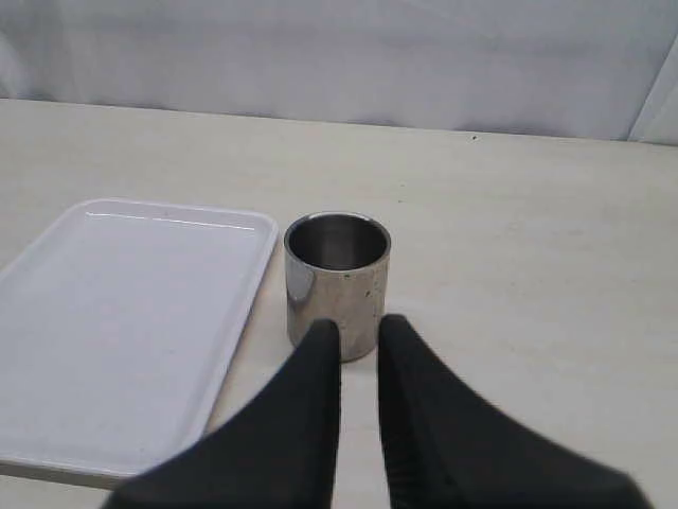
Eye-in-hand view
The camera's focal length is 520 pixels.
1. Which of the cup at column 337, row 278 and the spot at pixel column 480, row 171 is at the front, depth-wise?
The cup at column 337, row 278
